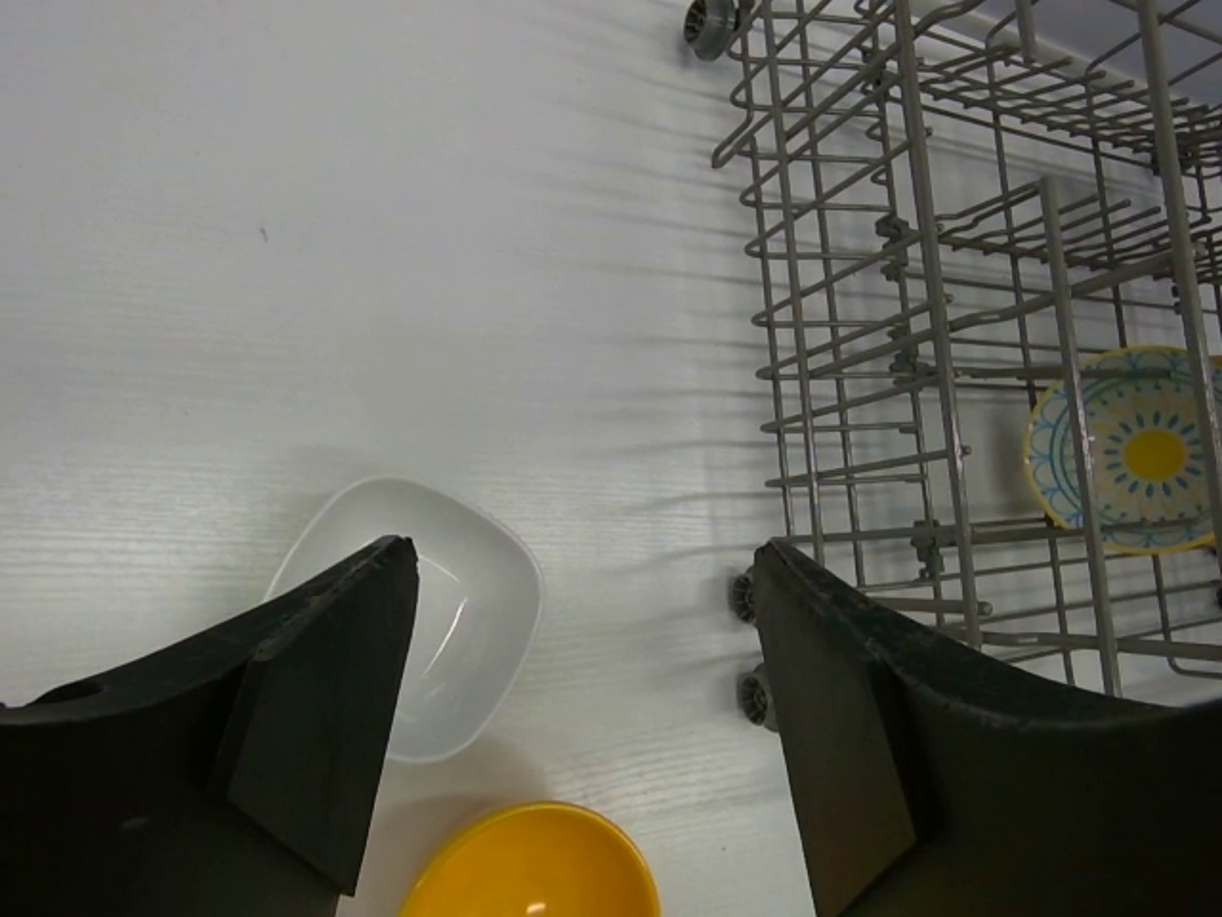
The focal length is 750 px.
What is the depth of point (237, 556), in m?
0.31
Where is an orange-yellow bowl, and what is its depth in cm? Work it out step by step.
Pixel: (541, 858)
Endpoints: (432, 859), (644, 859)
Size in pixels = 644 - 432 = 212 px
True size ~ 8.7 cm
Depth = focal length * true size / size in pixels = 750 * 8.7 / 212 = 30.8 cm
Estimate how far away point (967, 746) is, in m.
0.06
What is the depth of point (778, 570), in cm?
13.1
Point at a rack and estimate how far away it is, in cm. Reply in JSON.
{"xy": [986, 148], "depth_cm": 52.5}
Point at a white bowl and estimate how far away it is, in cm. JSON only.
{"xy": [482, 581], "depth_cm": 33.7}
